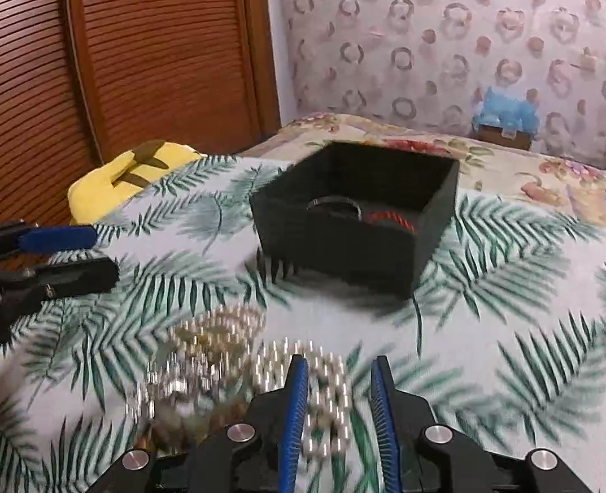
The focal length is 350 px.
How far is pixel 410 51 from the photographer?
1.767 m

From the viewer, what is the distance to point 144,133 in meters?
0.968

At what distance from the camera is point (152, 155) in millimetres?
753

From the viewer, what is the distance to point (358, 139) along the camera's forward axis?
51.29 inches

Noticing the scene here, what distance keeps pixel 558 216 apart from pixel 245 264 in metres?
0.302

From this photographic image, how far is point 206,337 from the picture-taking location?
0.694 feet

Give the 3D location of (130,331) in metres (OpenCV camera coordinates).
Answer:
(-0.136, 0.062, 0.240)

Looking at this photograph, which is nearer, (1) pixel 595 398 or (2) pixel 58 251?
(1) pixel 595 398

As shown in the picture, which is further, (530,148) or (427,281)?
(530,148)

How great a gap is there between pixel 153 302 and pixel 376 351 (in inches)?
7.12

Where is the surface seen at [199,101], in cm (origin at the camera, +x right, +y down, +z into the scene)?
(-37.7, -52.0, 113.0)

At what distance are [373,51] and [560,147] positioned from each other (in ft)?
4.136

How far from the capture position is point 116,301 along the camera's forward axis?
0.894 ft

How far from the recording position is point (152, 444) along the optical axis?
0.154 meters

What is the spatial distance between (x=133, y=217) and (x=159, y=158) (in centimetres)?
41.7

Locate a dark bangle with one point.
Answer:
(335, 205)

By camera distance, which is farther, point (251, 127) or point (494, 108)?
point (494, 108)

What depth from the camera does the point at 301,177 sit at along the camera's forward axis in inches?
12.06

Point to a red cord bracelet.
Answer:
[392, 217]
